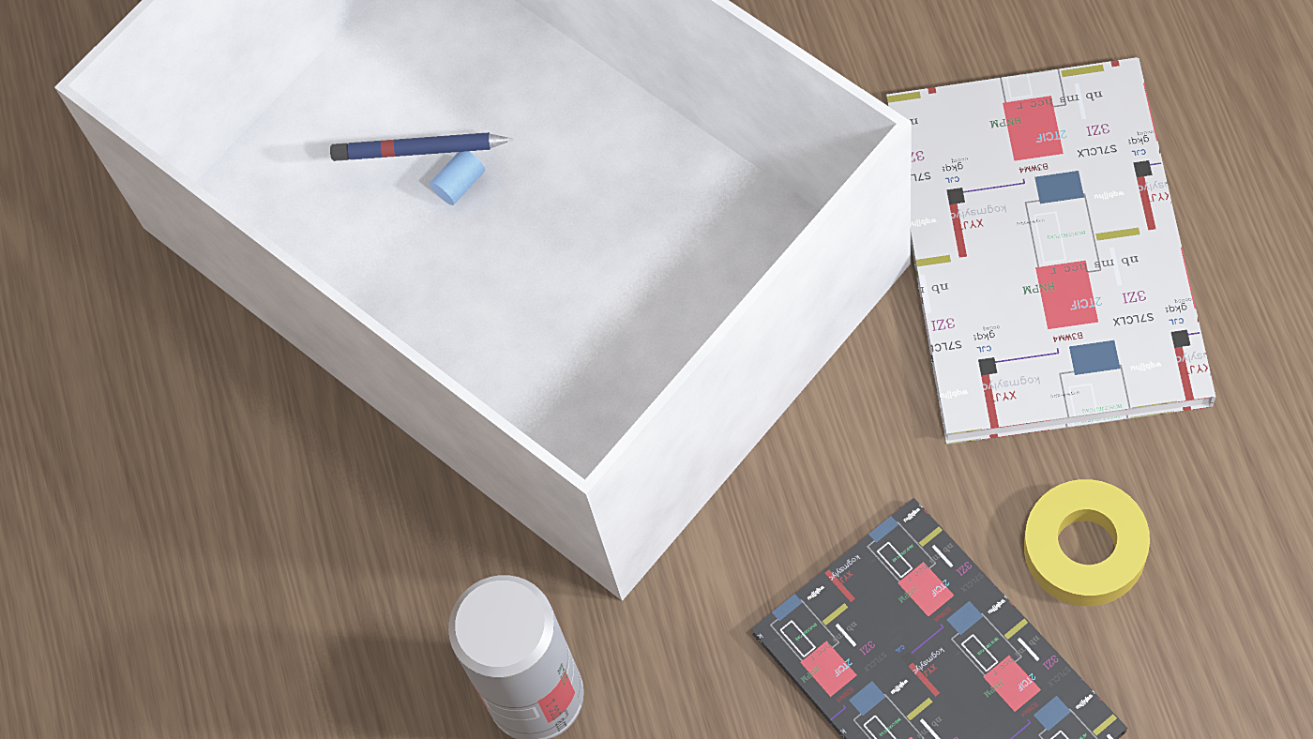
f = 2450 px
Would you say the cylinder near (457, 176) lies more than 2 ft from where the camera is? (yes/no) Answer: yes
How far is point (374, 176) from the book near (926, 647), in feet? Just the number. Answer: 1.4
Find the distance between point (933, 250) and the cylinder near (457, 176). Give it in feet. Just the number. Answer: 0.9
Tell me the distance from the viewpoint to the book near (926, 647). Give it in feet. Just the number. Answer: 4.3
